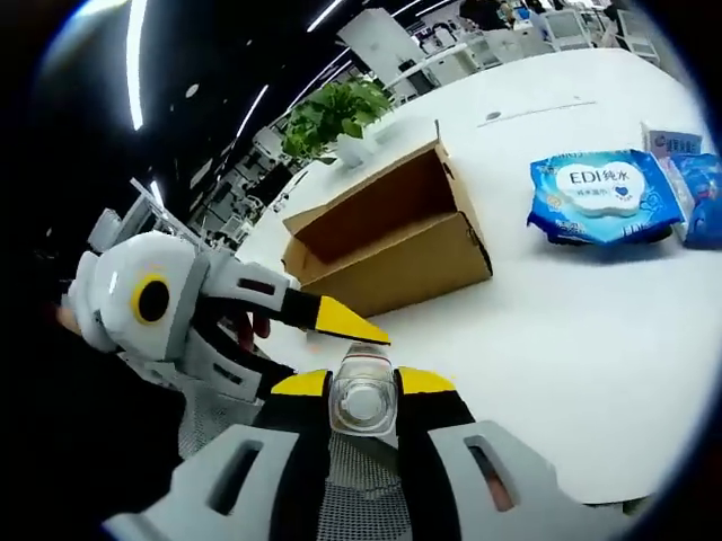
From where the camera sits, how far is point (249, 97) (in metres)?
3.867

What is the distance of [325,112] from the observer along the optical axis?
1.843ft

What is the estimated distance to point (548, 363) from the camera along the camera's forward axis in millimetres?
132

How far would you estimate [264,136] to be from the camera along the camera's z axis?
17.260ft

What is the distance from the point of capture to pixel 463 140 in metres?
0.408

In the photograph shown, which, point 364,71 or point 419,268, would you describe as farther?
point 364,71

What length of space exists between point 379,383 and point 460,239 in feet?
0.452

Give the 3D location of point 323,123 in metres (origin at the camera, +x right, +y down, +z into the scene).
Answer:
(-0.111, -0.409, 0.586)

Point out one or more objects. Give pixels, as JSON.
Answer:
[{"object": "white table", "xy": [587, 371]}, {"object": "cardboard shoe box", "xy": [384, 242]}, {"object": "blue wipes pack", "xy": [604, 194]}]

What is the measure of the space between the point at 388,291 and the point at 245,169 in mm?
6639

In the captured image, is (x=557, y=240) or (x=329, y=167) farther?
(x=329, y=167)

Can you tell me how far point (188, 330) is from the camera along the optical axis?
0.391 ft

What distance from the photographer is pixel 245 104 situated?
3965 mm

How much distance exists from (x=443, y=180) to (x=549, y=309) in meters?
0.215

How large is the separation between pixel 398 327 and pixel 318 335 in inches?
5.63

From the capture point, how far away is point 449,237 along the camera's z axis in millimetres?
185

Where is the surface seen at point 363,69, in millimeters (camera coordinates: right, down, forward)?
(38, -4572, 4106)

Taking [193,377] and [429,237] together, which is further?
[429,237]
